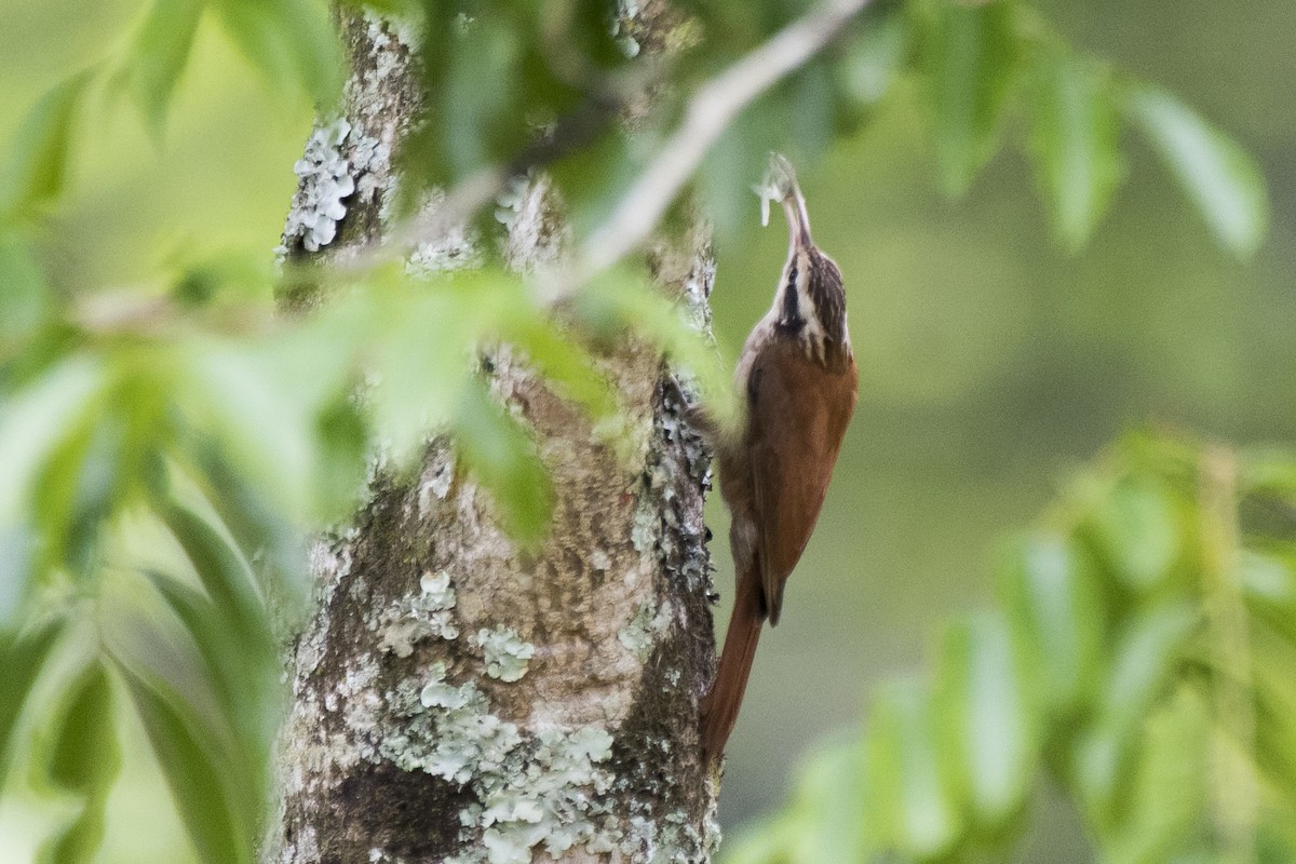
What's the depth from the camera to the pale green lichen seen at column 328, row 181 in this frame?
64.1 centimetres

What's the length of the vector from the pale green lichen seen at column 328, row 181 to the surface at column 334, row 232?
1.5 centimetres

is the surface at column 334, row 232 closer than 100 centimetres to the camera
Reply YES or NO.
YES

